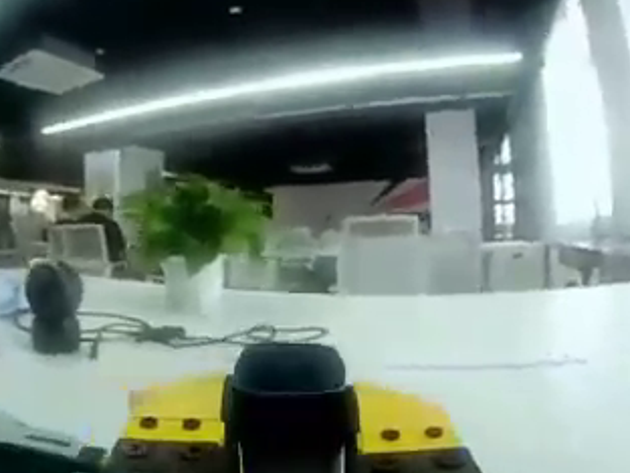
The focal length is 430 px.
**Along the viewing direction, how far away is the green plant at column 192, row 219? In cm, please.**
89.3 centimetres

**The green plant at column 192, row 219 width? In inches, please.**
7.7 inches

